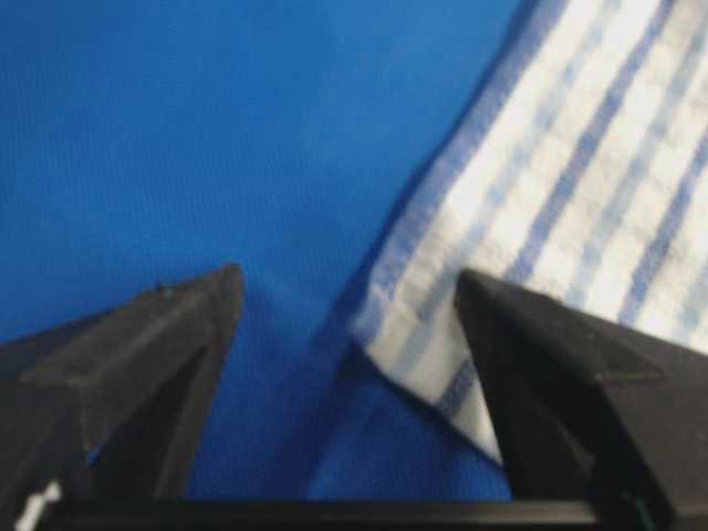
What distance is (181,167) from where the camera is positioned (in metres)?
0.175

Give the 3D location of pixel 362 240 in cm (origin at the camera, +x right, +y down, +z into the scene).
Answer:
(0.5, -0.5, 17.1)

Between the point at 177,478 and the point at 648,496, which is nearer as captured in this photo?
the point at 648,496

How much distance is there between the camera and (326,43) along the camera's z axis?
0.606ft

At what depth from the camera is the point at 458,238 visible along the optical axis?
0.564 feet

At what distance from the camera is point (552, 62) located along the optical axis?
18.6 cm

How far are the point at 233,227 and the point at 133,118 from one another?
0.039 metres

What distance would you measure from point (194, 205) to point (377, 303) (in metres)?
0.051

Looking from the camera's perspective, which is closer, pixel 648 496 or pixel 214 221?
pixel 648 496

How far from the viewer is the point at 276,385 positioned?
0.160 meters

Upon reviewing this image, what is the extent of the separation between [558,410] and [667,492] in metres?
0.021

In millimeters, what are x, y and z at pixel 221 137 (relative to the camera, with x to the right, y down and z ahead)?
(-30, -31, 177)

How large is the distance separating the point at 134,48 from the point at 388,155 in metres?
0.072

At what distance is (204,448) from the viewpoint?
0.156 m

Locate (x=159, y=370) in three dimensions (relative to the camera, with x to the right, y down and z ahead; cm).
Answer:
(-3.0, 1.8, 11.6)

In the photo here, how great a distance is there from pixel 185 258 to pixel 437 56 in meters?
0.084

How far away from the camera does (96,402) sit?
0.094m

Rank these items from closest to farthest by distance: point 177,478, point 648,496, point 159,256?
point 648,496, point 177,478, point 159,256

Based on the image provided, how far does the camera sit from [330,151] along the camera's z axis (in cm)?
17.8

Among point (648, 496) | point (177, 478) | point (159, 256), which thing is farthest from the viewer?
point (159, 256)

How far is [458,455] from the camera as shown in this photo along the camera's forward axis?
0.158 m

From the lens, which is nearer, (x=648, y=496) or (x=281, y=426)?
(x=648, y=496)
